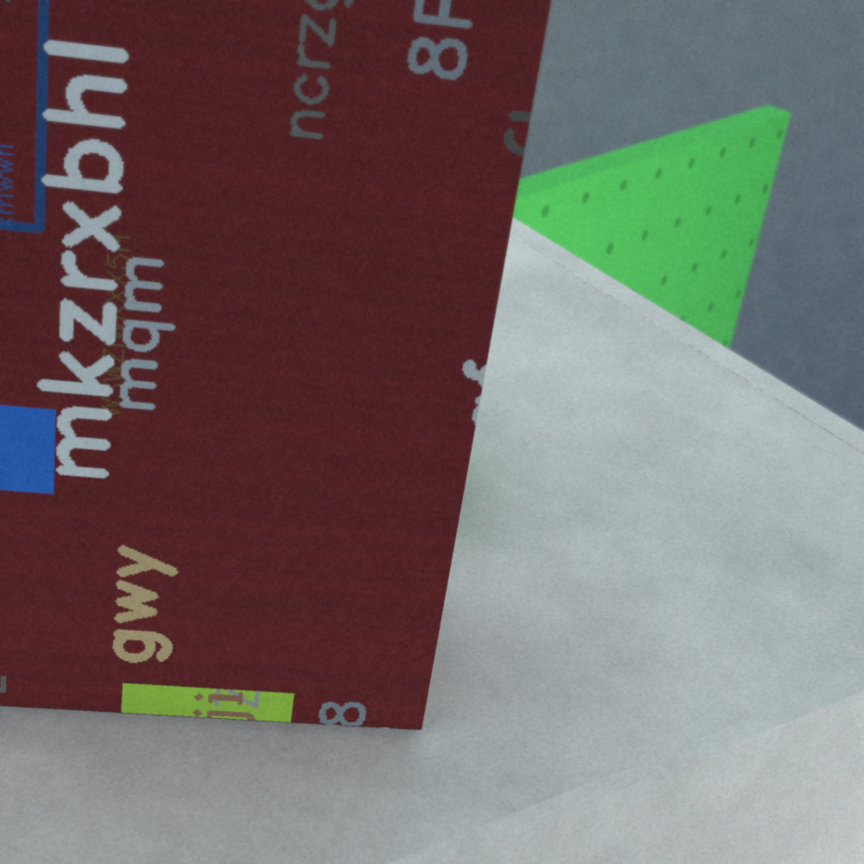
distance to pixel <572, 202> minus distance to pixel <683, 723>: 67.6 centimetres
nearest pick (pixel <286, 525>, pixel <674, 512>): pixel <286, 525>
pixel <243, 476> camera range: 23.9 centimetres
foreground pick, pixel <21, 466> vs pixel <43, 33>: pixel <43, 33>
